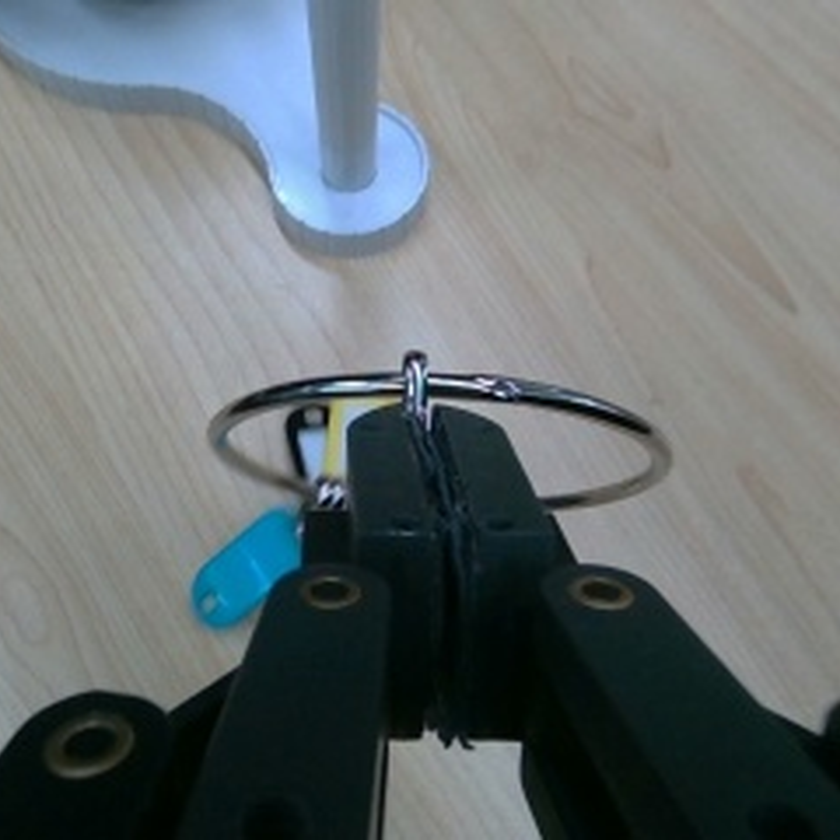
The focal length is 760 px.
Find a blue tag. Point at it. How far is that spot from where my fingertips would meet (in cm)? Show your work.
Where the fingertips would meet: pixel (412, 463), depth ≈ 11.2 cm
Blue tag: pixel (236, 579), depth ≈ 23.2 cm
Forward = object depth − fingertip depth = 23.2 − 11.2 = 12.0 cm
Right of the fingertips ≈ -4.4 cm
Down from the fingertips ≈ 4.2 cm
Distance = √(forward² + right² + down²) = √(12.0² + (-4.4)² + 4.2²) = 13.5 cm
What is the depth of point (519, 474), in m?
0.09
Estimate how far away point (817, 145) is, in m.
0.29
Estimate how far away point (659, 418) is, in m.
0.26
